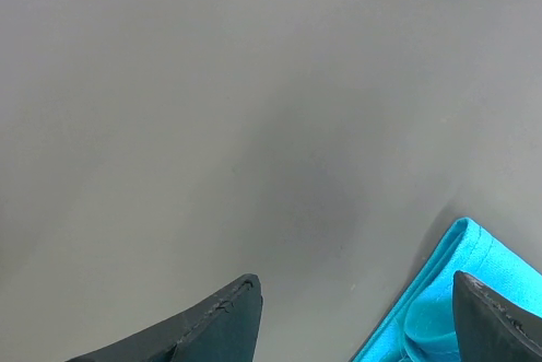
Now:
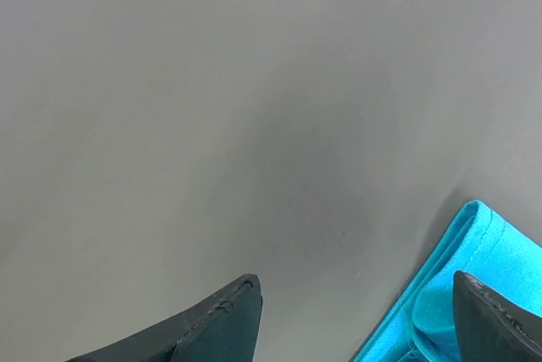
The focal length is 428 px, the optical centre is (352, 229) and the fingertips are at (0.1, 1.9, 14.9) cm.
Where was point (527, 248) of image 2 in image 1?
[513, 263]
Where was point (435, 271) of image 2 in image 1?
[426, 284]
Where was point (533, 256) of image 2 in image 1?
[519, 271]
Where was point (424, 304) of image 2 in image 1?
[416, 315]
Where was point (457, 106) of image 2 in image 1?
[448, 129]
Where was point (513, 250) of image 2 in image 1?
[500, 265]
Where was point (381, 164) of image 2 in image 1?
[377, 181]
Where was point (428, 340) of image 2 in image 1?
[419, 349]
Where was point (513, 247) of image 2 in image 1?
[500, 262]
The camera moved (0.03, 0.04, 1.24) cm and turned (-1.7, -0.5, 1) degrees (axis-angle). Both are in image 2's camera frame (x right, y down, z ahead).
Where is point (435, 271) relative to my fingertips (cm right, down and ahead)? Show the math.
In image 1: (426, 284)
Lens distortion: small
Corrected for the turn = (426, 284) rotated by (1.7, 0.5, -1) degrees = (430, 270)
Disparity in x = 430 − 435 = -5 px, too small to triangulate
Depth ≈ 20.5 cm
Right of the camera = (x − centre x) × depth / focal length = (435 − 352) × 20.5 / 428 = 4.0 cm
Down from the camera = (y − centre y) × depth / focal length = (271 − 229) × 20.5 / 428 = 2.0 cm
From the fingertips = (right, down, depth) − fingertips = (4.0, 2.0, 20.5) − (0.1, 1.9, 14.9) = (3.9, 0.1, 5.6) cm
Would closing now pinch that exact spot? no
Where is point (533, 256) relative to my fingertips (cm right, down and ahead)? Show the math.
In image 1: (519, 271)
Lens distortion: small
Corrected for the turn = (519, 271) rotated by (1.7, 0.5, -1) degrees = (524, 255)
Disparity in x = 524 − 533 = -9 px, too small to triangulate
Depth ≈ 20.5 cm
Right of the camera = (x − centre x) × depth / focal length = (533 − 352) × 20.5 / 428 = 8.7 cm
Down from the camera = (y − centre y) × depth / focal length = (256 − 229) × 20.5 / 428 = 1.3 cm
From the fingertips = (right, down, depth) − fingertips = (8.7, 1.3, 20.5) − (0.1, 1.9, 14.9) = (8.6, -0.6, 5.6) cm
Would closing now pinch that exact spot? no
